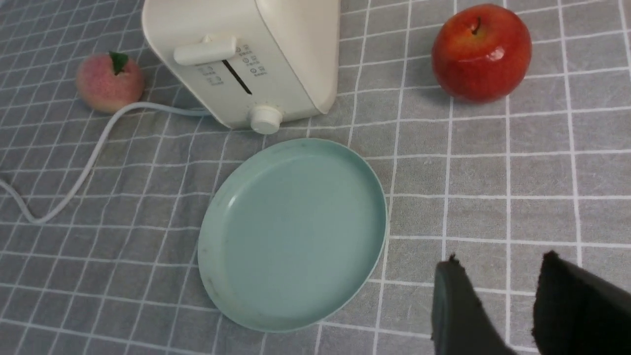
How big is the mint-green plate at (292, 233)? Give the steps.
True size ≈ 18.8 cm
Edges: (227, 316), (356, 154)
Size in pixels = √((356 − 227)² + (316 − 154)²) = 207 px
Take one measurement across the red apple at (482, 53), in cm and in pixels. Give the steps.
True size ≈ 7.7 cm
Edges: (436, 38), (527, 68)
Size in pixels = √((527 − 436)² + (68 − 38)²) = 96 px
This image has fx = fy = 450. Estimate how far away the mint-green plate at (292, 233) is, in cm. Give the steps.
Depth = focal length × true size ÷ size in pixels = 450 × 18.8 ÷ 207 = 40.9 cm
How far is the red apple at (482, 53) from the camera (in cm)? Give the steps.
Depth = focal length × true size ÷ size in pixels = 450 × 7.7 ÷ 96 = 36.1 cm
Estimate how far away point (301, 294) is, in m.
0.389
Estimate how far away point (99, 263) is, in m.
0.490
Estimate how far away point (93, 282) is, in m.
0.481
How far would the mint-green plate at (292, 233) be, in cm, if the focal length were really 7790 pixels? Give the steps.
Depth = focal length × true size ÷ size in pixels = 7790 × 18.8 ÷ 207 = 707.5 cm
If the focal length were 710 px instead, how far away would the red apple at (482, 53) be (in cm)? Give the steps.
Depth = focal length × true size ÷ size in pixels = 710 × 7.7 ÷ 96 = 56.9 cm
